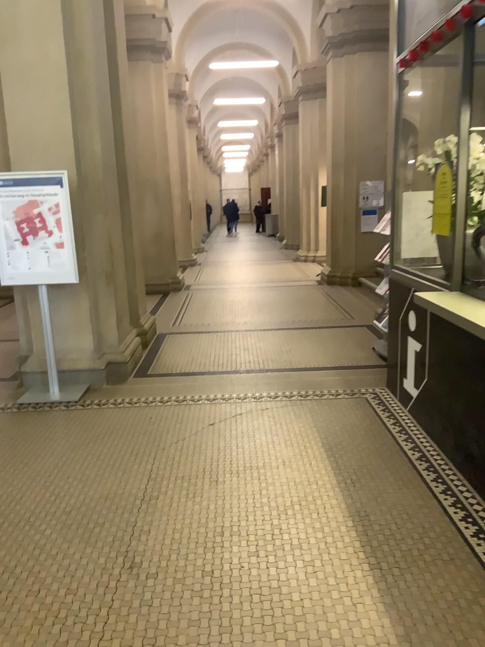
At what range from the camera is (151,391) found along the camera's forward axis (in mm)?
4480

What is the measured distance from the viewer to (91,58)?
4438mm

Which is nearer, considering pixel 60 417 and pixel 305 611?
pixel 305 611

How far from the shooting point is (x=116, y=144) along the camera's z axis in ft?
15.4

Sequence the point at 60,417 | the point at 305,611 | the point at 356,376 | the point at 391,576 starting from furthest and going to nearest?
the point at 356,376, the point at 60,417, the point at 391,576, the point at 305,611

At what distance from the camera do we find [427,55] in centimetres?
329

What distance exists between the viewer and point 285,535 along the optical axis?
250 centimetres

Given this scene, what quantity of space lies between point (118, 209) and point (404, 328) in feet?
8.81

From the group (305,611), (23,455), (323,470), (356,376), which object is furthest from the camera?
(356,376)

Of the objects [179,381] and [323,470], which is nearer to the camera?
[323,470]

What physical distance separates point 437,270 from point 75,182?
297 centimetres

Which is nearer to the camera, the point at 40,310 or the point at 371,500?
the point at 371,500

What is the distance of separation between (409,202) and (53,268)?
2.81 metres

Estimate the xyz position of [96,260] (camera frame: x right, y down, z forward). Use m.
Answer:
(-1.28, -0.49, 4.75)

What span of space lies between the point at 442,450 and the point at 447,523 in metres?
0.72

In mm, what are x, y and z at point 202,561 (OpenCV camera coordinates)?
(-171, 1065, 2344)

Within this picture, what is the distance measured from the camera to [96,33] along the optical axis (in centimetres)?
445

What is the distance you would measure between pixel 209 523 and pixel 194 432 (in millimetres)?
1106

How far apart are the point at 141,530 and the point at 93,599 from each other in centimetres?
46

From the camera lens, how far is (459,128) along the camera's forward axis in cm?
289

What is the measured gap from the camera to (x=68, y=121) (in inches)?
172

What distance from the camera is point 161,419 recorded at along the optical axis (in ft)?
12.9

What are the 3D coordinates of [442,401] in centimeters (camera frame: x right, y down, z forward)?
(121, 52, 326)
